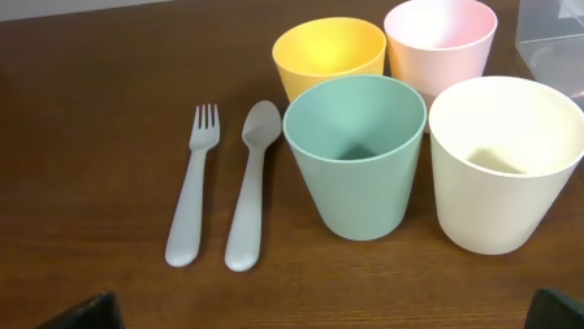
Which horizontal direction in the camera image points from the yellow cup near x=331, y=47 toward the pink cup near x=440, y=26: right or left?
Right

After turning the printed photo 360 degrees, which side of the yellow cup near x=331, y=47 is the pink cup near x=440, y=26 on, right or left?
Right

